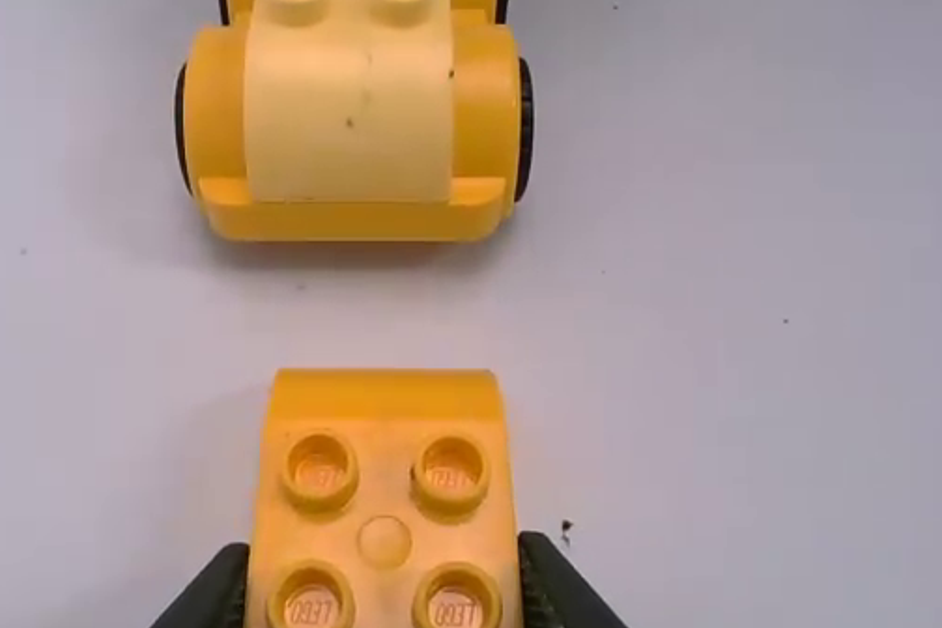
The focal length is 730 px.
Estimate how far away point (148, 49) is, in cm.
17.4
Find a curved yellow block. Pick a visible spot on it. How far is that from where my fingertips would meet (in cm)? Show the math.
Where the fingertips would meet: pixel (384, 580), depth ~ 9.5 cm
Curved yellow block: pixel (384, 542), depth ~ 8.6 cm
Ahead = object depth - fingertip depth = 8.6 - 9.5 = -0.9 cm
Right of the fingertips ~ 0.0 cm
Down from the fingertips ~ -0.8 cm
Distance = sqrt(ahead**2 + right**2 + down**2) = sqrt((-0.9)**2 + 0.0**2 + (-0.8)**2) = 1.2 cm
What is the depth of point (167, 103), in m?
0.163
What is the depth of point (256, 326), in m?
0.129
